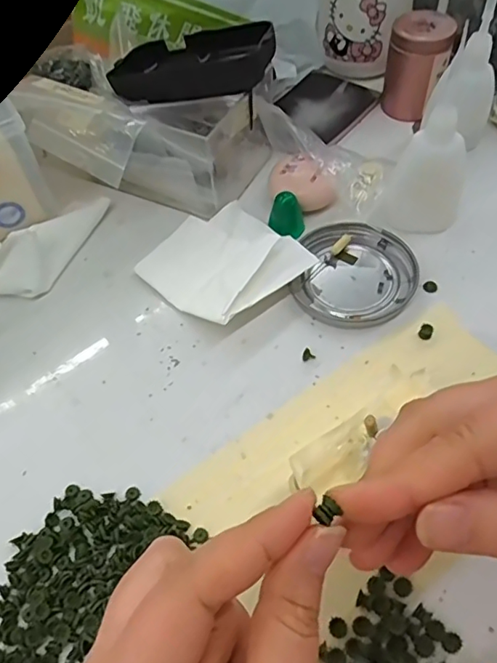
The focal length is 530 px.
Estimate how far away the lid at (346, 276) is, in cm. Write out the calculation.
Edges: (291, 282), (419, 281)
True span ~ 8.0 cm
Span in pixels = sqrt((419 - 291)**2 + (282 - 281)**2) = 128 px
Distance from the camera = focal length * true span / span in pixels = 530 * 8.0 / 128 = 33.1 cm
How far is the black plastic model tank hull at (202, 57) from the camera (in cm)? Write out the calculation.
Edges: (108, 81), (275, 53)
True span ~ 11.1 cm
Span in pixels = sqrt((275 - 108)**2 + (81 - 53)**2) = 169 px
Distance from the camera = focal length * true span / span in pixels = 530 * 11.1 / 169 = 34.8 cm
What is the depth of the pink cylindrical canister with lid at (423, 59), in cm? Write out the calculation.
Edges: (429, 10), (400, 121)
True span ~ 8.8 cm
Span in pixels = sqrt((429 - 400)**2 + (121 - 10)**2) = 115 px
Distance from the camera = focal length * true span / span in pixels = 530 * 8.8 / 115 = 40.6 cm
